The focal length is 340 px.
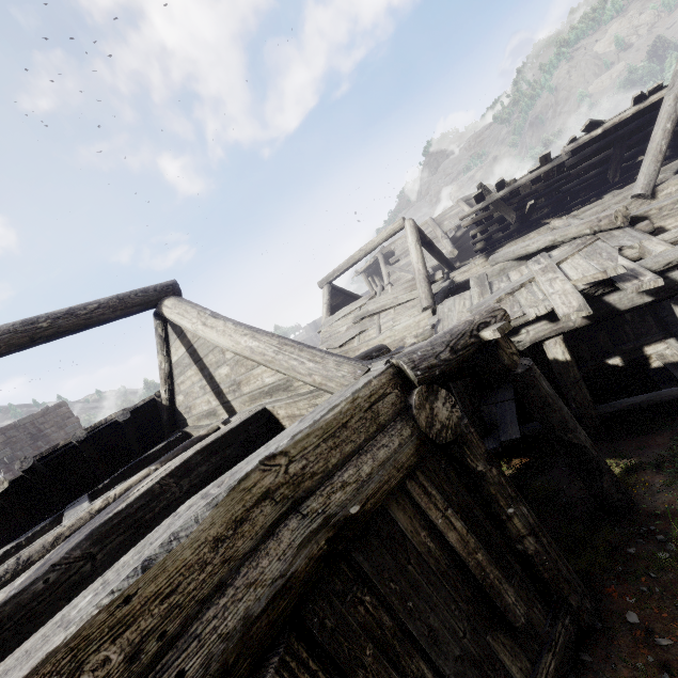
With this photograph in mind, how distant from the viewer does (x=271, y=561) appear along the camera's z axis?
2.04 m

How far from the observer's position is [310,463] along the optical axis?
244 centimetres

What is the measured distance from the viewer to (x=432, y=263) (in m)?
22.4

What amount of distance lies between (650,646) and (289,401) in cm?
420

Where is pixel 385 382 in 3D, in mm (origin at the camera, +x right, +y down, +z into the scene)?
(419, 392, 3039)

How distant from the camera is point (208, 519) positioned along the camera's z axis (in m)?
1.98

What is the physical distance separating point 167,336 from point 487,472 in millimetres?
6213

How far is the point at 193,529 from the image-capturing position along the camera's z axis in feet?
6.31

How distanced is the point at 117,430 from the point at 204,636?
7.83 meters

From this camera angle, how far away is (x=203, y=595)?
6.06 feet

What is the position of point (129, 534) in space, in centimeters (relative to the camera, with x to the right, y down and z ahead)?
(-213, 200, 348)

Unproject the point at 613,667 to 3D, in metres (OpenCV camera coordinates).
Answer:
(2.50, 3.00, 3.11)

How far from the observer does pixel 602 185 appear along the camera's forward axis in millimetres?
14126

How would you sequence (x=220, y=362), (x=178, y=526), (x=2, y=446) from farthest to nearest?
1. (x=2, y=446)
2. (x=220, y=362)
3. (x=178, y=526)

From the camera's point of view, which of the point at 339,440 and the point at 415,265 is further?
the point at 415,265

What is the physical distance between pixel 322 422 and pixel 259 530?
32.2 inches

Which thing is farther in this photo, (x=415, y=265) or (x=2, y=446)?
(x=2, y=446)

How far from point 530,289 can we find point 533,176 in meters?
7.54

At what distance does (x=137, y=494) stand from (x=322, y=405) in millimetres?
2378

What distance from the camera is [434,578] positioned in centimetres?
273

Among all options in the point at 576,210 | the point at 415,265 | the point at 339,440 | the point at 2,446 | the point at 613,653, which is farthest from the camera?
the point at 2,446

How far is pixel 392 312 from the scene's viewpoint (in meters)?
11.7
